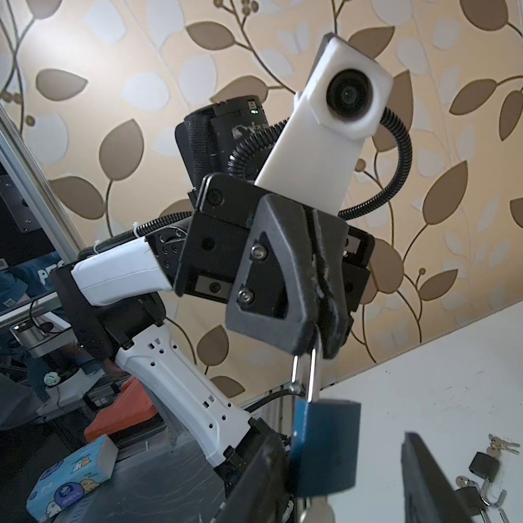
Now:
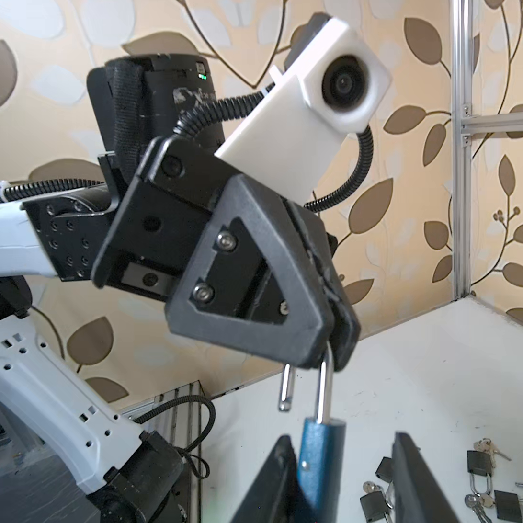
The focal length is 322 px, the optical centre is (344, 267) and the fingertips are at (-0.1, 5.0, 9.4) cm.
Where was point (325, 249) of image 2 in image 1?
[337, 250]
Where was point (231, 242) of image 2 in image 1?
[262, 252]
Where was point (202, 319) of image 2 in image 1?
[243, 317]
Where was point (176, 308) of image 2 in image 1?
[229, 309]
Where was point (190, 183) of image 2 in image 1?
[229, 208]
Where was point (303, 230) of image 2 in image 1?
[318, 235]
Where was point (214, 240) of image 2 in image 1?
[250, 252]
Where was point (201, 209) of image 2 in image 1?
[242, 227]
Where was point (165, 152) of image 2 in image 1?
[208, 187]
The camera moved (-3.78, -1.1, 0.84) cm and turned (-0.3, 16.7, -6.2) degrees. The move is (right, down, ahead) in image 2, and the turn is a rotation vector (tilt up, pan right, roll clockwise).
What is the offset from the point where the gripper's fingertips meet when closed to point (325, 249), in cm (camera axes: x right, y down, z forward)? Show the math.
Same point in image 1: (337, 250)
Lens distortion: small
With the camera's turn undone = (337, 250) rotated by (0.3, -16.7, 6.2) degrees = (242, 241)
Shift in x = 242 - 325 = -83 px
Pixels from centre = 242 - 344 = -102 px
Depth = (focal length × move right - pixels from centre × move ahead) / shift = (322 × (-3.78) - (-102) × 0.84) / (-83) = (-1217.16 - (-85.68)) / (-83) = -1131.48 / (-83) = 13.6 cm
Right of the camera = (x - centre x) × depth / focal length = (325 - 344) × 13.6 / 322 = -0.8 cm
Down from the camera = (y - centre y) × depth / focal length = (249 - 267) × 13.6 / 322 = -0.8 cm
From the fingertips = (right, down, depth) - fingertips = (-0.8, -0.8, 13.6) - (-0.1, 5.0, 9.4) = (-0.7, -5.8, 4.2) cm
Is that point where the fingertips would close? no
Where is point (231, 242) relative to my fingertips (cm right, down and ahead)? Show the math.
Same point in image 1: (262, 252)
Lens distortion: small
With the camera's turn undone = (262, 252) rotated by (0.3, -16.7, 6.2) degrees = (153, 233)
Shift in x = 153 - 231 = -78 px
Pixels from centre = 153 - 344 = -191 px
Depth = (focal length × move right - pixels from centre × move ahead) / shift = (322 × (-3.78) - (-191) × 0.84) / (-78) = (-1217.16 - (-160.44)) / (-78) = -1056.72 / (-78) = 13.5 cm
Right of the camera = (x - centre x) × depth / focal length = (231 - 344) × 13.5 / 322 = -4.7 cm
Down from the camera = (y - centre y) × depth / focal length = (242 - 267) × 13.5 / 322 = -1.0 cm
From the fingertips = (right, down, depth) - fingertips = (-4.7, -1.0, 13.5) - (-0.1, 5.0, 9.4) = (-4.6, -6.0, 4.1) cm
Is that point where the fingertips would close? no
